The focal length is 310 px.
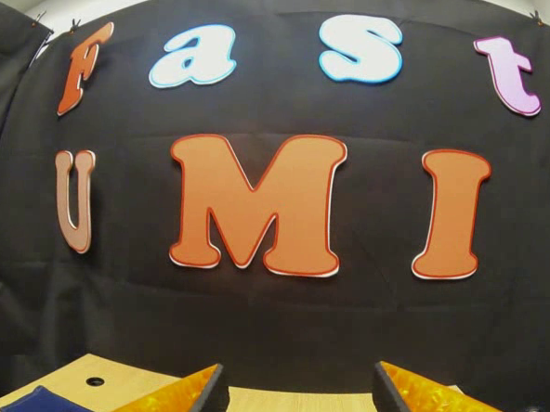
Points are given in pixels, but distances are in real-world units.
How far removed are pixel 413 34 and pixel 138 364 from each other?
1270 millimetres

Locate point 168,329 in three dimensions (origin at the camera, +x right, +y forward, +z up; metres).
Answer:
(-0.275, 0.655, -0.345)

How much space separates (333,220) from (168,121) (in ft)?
1.465

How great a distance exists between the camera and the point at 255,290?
1.969 ft

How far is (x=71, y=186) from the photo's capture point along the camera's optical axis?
0.680m

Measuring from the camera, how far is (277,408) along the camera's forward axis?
556mm

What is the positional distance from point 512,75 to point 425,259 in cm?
63.0

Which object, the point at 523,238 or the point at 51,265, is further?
the point at 51,265

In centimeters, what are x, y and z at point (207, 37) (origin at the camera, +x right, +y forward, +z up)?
(-17.7, 63.7, 49.5)

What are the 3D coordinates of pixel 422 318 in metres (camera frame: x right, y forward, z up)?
(0.330, 0.563, -0.281)

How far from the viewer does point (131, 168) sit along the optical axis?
644 millimetres

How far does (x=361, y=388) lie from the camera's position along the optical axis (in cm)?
60.8

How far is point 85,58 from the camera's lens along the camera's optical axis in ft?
2.222

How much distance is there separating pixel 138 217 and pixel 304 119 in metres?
0.442

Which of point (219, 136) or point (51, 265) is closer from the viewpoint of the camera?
point (219, 136)

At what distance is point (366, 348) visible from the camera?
58.8cm

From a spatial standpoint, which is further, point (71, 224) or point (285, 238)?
point (71, 224)

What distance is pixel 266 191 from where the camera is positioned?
0.583 m

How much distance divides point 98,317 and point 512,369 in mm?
1234

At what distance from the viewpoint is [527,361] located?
51.2 cm

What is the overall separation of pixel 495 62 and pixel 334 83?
476 millimetres
